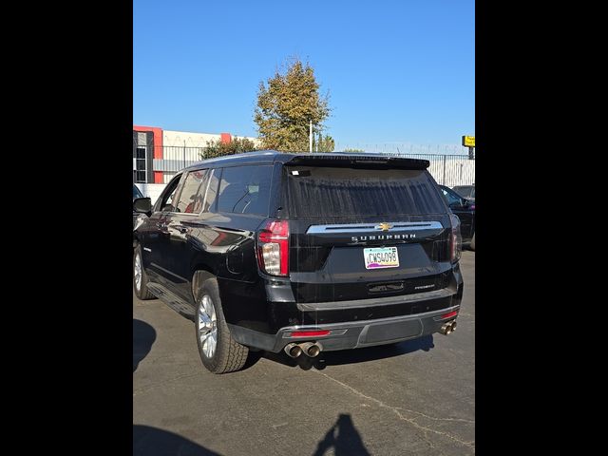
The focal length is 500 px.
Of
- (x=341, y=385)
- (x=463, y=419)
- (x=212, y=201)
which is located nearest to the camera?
(x=463, y=419)

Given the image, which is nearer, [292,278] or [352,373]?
[292,278]

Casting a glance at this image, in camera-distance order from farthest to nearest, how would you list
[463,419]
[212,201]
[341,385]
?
[212,201] → [341,385] → [463,419]

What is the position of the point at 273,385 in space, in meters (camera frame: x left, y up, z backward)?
(0.25, -1.29, -4.06)

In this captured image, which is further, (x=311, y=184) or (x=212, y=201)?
(x=212, y=201)

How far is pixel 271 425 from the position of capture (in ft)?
10.9

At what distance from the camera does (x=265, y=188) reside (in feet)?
12.7

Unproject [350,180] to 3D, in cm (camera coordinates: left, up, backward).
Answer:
(-36, 37, -386)

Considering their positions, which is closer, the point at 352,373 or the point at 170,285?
the point at 352,373

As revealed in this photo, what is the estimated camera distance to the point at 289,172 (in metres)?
3.74

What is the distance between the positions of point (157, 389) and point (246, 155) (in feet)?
6.92

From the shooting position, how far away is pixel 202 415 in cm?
346

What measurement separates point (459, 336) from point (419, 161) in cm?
227

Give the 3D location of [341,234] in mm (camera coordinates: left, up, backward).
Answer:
(-271, -45, -3578)

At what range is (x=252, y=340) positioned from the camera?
366cm

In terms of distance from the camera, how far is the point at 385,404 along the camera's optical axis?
12.1 ft

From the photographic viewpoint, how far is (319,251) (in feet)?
11.6

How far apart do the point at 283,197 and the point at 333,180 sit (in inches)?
17.0

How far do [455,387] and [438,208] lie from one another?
1474mm

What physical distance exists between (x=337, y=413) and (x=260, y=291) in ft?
3.37

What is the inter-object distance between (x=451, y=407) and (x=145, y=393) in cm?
232

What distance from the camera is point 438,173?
2641 cm

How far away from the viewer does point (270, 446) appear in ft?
9.93
